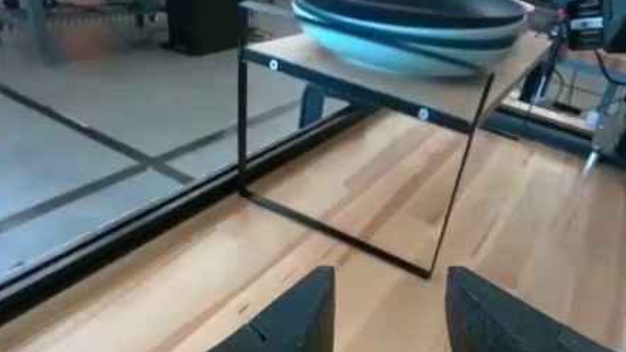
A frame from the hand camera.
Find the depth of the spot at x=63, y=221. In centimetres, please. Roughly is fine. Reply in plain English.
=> From where the picture was taken, the spot at x=63, y=221 is about 184 cm away.
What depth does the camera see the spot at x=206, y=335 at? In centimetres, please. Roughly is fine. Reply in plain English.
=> The spot at x=206, y=335 is at a depth of 32 cm.
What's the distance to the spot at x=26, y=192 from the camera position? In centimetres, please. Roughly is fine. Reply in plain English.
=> Looking through the camera, the spot at x=26, y=192 is about 198 cm away.
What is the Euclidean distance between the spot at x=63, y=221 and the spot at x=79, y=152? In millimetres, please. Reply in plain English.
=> The vector from the spot at x=63, y=221 to the spot at x=79, y=152 has a length of 565 mm.
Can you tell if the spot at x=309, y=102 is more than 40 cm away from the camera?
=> Yes
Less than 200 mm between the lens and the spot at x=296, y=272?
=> No
